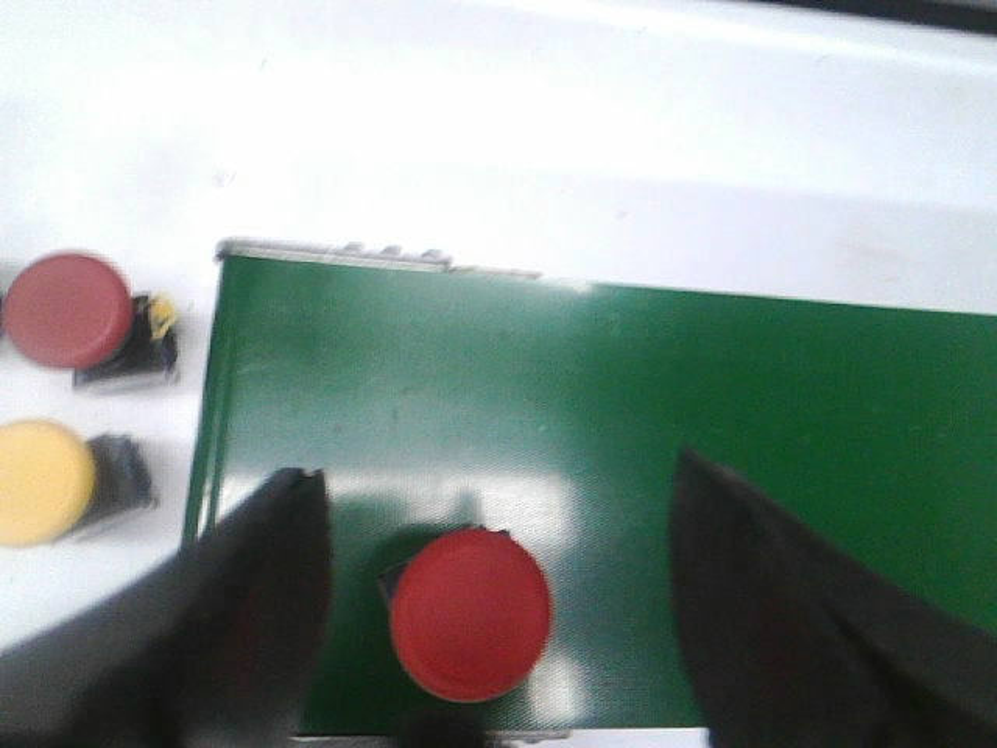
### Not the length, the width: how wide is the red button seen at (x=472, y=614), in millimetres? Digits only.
37

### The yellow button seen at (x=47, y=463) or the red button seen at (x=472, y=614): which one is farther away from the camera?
yellow button

